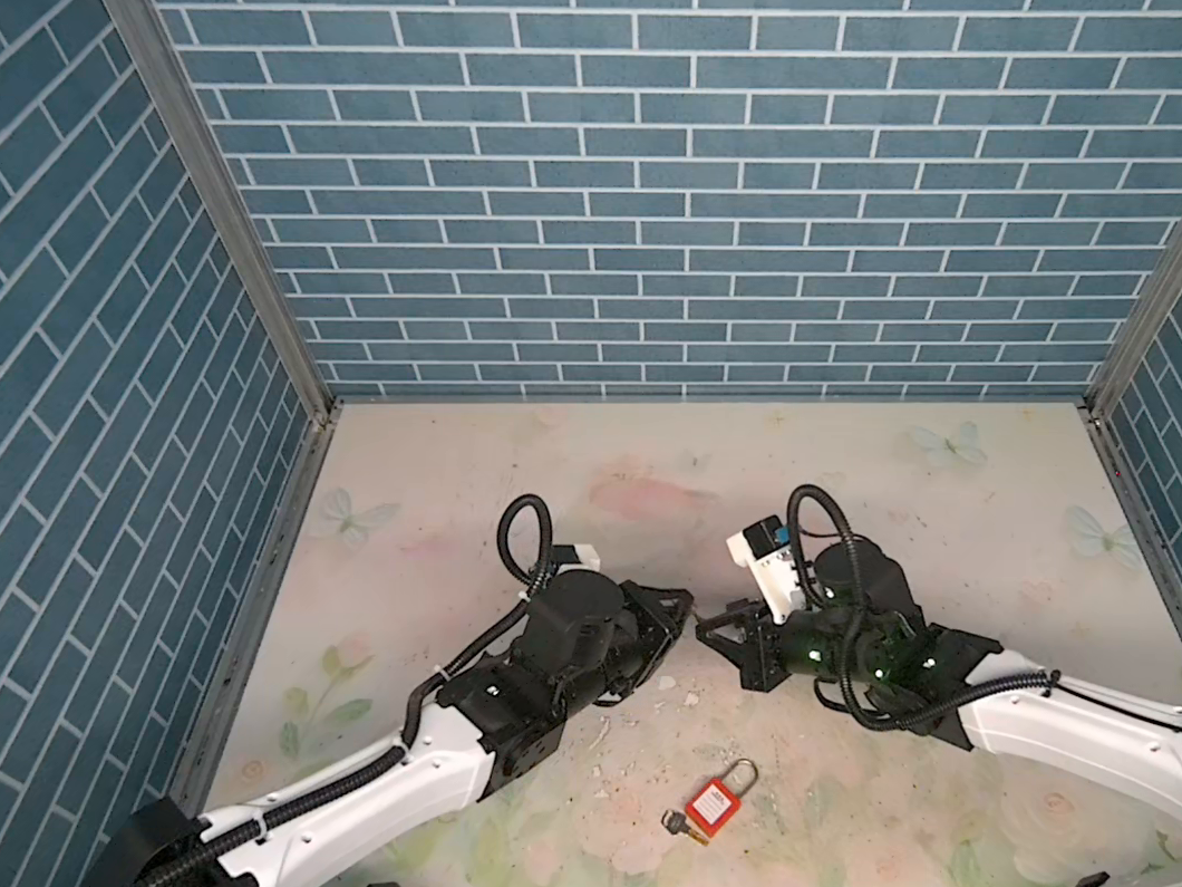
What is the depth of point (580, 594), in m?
0.630
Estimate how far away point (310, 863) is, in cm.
46.5
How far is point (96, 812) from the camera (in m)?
0.791
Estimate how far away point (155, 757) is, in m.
0.888
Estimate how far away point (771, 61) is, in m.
0.882
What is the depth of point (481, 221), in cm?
103.5
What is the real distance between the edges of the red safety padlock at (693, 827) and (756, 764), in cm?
9.4
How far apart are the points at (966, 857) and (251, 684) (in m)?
0.808
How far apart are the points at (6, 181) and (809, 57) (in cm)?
75.7
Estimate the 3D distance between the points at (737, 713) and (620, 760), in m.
0.140
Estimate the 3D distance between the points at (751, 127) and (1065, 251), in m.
0.457
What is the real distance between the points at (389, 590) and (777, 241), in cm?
66.4
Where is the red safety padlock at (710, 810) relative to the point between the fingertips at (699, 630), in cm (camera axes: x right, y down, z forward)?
1.2, 18.9, 2.9
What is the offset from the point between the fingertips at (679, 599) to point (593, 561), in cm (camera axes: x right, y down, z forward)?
-8.2, -4.1, -3.4
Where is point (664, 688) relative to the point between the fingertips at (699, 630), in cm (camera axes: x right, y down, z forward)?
-3.8, 9.2, 13.2
